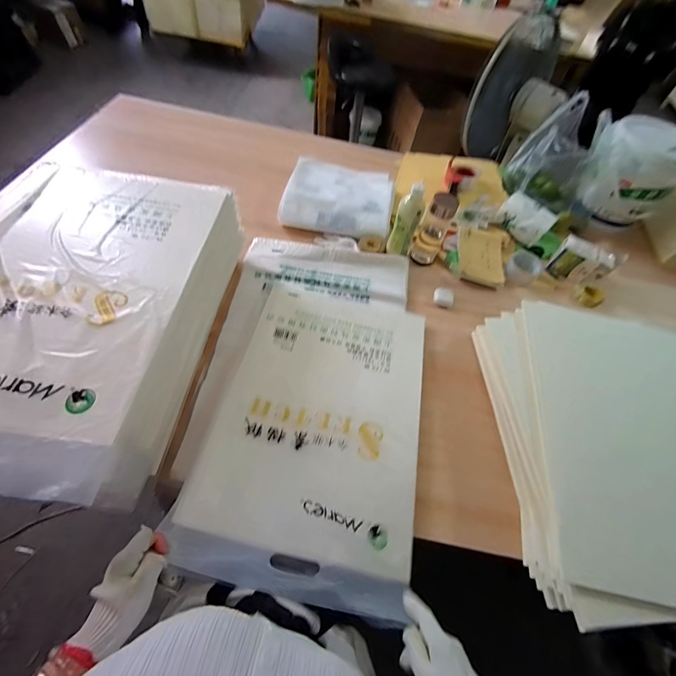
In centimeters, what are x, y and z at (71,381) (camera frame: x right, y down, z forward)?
(-36.4, 5.9, 45.1)

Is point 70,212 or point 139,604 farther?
point 70,212

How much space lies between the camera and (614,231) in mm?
1057

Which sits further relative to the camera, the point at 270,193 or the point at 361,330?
the point at 270,193

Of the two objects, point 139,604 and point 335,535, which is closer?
point 139,604

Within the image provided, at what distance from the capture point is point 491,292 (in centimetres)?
89.2

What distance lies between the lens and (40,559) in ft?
3.743

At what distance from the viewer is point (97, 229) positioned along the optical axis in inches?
23.60

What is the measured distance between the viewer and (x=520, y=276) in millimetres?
910

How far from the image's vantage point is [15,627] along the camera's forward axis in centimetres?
106.1

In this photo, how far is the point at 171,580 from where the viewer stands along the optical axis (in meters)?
0.418

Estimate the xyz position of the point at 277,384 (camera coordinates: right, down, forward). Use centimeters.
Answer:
(-12.0, 9.3, 66.3)

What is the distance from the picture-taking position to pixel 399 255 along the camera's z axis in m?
0.864

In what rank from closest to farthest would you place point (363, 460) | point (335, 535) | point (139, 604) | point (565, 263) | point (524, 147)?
point (139, 604) < point (335, 535) < point (363, 460) < point (565, 263) < point (524, 147)

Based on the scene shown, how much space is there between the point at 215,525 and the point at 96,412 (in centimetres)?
22.5

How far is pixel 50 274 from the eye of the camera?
0.541 metres

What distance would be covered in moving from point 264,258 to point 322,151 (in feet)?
2.169

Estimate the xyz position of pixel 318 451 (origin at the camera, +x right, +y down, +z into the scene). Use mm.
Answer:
(-35, 201, 587)

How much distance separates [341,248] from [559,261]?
2.031ft

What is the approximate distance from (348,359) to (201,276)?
1.100 ft

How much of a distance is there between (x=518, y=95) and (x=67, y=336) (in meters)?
1.421

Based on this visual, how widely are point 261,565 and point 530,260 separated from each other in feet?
3.127

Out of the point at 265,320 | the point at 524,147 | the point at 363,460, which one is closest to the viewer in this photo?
the point at 363,460
